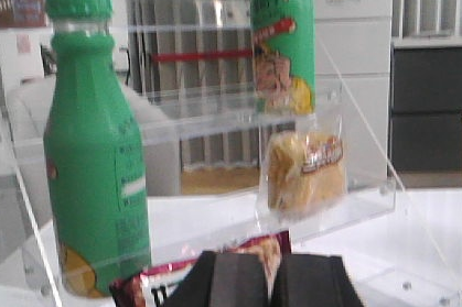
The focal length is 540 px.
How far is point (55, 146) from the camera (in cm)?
36.0
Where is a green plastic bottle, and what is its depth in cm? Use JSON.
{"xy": [93, 150], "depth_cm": 35.6}
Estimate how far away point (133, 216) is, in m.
0.381
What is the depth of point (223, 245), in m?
0.406
